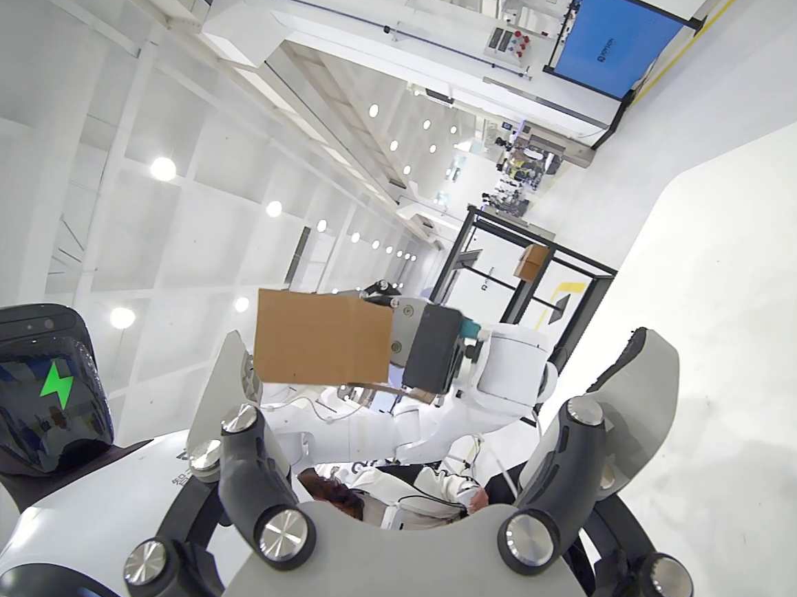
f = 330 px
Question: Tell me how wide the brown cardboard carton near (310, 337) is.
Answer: 7.7 centimeters.

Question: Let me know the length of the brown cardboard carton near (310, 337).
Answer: 11.2 centimeters.

